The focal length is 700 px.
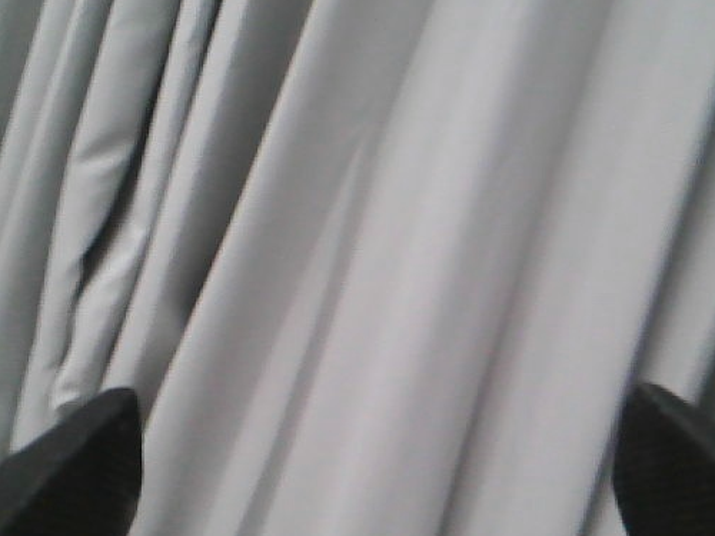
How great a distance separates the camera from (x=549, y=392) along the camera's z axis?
1.978 ft

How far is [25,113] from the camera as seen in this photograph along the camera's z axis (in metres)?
0.648

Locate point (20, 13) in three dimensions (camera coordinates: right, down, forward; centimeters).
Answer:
(-31.9, -24.2, 67.8)

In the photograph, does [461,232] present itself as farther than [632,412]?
Yes

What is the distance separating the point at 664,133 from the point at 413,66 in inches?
8.99

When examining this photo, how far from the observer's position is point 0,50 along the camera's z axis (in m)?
0.678

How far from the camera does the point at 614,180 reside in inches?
22.80

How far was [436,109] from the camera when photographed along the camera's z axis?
0.623 meters

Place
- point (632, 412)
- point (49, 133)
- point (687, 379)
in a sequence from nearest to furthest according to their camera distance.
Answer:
1. point (632, 412)
2. point (687, 379)
3. point (49, 133)

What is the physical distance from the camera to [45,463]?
0.090 meters

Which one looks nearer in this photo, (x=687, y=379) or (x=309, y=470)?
(x=687, y=379)

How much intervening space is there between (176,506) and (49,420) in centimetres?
13.8

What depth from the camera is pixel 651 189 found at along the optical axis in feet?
1.827

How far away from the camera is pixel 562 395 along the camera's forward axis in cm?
59.5

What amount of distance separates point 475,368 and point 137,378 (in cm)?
29.9

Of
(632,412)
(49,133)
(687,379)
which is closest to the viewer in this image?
(632,412)

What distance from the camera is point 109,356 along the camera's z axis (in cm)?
64.9

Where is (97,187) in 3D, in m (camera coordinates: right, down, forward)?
(-0.231, -0.072, 0.639)

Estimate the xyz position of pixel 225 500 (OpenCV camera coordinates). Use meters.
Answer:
(-0.123, 0.217, 0.672)

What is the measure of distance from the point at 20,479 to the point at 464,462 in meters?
0.587

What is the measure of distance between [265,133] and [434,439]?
0.302 meters

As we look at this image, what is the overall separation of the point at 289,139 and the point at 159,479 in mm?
327

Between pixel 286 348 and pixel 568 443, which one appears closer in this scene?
pixel 568 443
